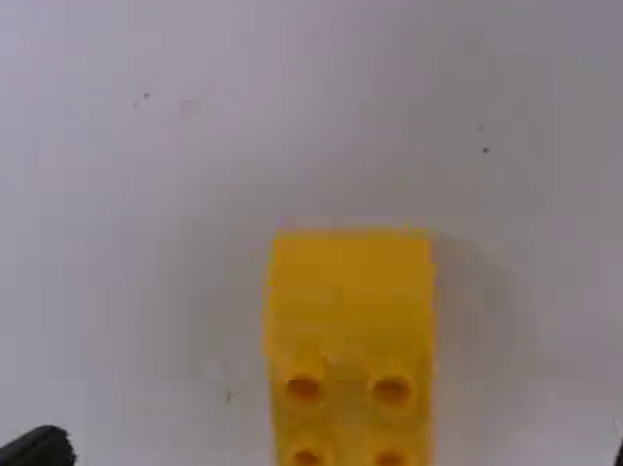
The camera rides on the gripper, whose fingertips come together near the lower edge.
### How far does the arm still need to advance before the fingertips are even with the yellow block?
9 mm.

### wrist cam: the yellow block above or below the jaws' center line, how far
Up 12 mm.

